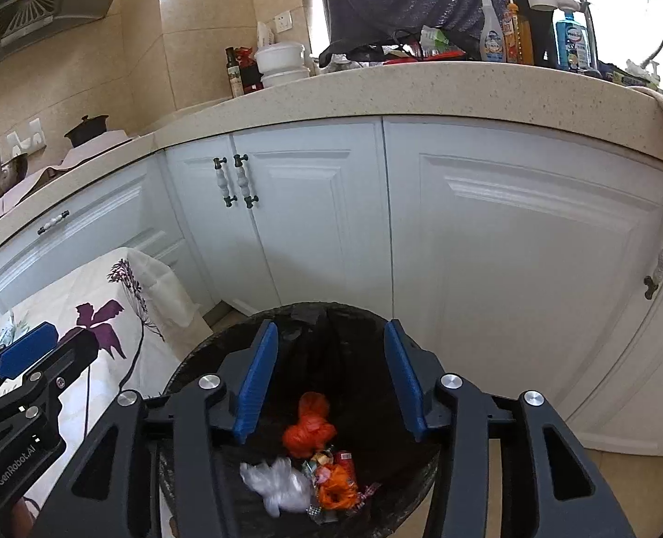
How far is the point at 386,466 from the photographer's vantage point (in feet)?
0.820

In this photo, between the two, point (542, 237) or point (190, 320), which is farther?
point (190, 320)

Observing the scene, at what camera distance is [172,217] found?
837 mm

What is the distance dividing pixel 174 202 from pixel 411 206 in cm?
78.0

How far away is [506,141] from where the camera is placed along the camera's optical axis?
0.804 ft

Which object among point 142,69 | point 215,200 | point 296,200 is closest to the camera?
point 296,200

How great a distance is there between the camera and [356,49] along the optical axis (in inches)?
28.06

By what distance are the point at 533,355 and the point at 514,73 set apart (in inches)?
16.01

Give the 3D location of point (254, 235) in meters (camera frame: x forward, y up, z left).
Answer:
(0.660, 0.078, 0.182)

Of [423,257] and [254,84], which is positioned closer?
[423,257]

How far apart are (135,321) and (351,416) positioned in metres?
0.300

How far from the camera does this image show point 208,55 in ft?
2.512

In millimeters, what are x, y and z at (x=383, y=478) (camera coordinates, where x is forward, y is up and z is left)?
(247, -229, -56)

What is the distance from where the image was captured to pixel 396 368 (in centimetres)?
9.8

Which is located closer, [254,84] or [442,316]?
[442,316]

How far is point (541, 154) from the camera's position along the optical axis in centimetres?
22.6

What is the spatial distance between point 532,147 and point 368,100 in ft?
0.649

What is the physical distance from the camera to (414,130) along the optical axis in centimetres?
30.9

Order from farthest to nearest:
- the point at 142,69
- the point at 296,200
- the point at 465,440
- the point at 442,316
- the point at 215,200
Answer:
1. the point at 142,69
2. the point at 215,200
3. the point at 296,200
4. the point at 442,316
5. the point at 465,440

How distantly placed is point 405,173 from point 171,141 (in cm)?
65.5

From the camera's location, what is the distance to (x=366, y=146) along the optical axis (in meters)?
0.365

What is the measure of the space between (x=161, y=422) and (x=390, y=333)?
3.47 inches

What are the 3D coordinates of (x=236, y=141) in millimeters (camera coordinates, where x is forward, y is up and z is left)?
(512, 255, 191)
